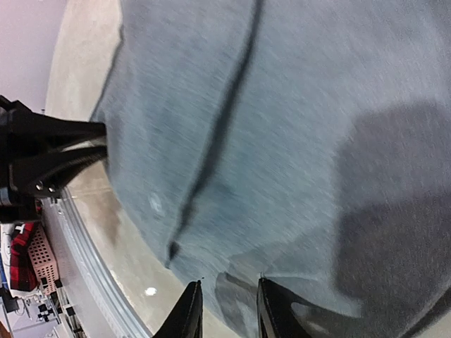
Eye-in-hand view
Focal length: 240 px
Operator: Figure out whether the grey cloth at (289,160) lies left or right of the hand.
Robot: Right.
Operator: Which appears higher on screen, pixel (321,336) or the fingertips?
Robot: The fingertips.
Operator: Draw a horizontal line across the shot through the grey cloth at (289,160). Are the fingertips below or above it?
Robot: Below.
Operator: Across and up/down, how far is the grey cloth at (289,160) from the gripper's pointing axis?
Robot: Right by 2.0 cm and up by 5.7 cm.
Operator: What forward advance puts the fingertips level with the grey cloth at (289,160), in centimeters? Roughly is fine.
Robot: 1 centimeter.
